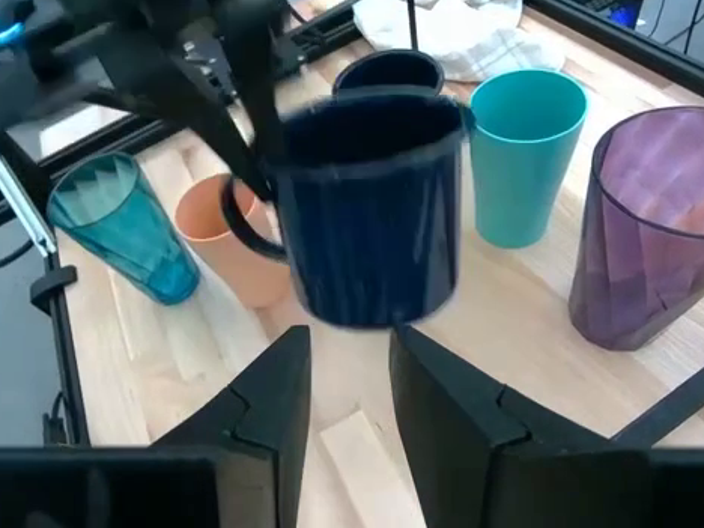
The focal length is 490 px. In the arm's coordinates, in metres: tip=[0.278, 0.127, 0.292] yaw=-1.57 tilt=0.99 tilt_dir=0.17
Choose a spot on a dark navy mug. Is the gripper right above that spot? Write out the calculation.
Dark navy mug: at (378, 212)
Where the gripper would land: (433, 521)
Gap right in the image ≈ 0.003 m
Gap up in the image ≈ 0.083 m
Image right, in the arm's axes = (cos(yaw), sin(yaw)) = (cos(-1.57), sin(-1.57)) = (0.001, -1.000)
Image up, in the arm's axes = (-sin(yaw), cos(yaw)) = (1.000, 0.001)
Move = gap right * image right + gap up * image up = 0.003 * (0.001, -1.000) + 0.083 * (1.000, 0.001) = (0.083, -0.003) m
Goal = tip + move = (0.278, 0.127) + (0.083, -0.003) = (0.361, 0.124) m
Distance to move = sqrt(0.083^2 + (-0.003)^2) = 0.083 m
Lined up (within 0.02 m)? 0.083 >= 0.02, so no
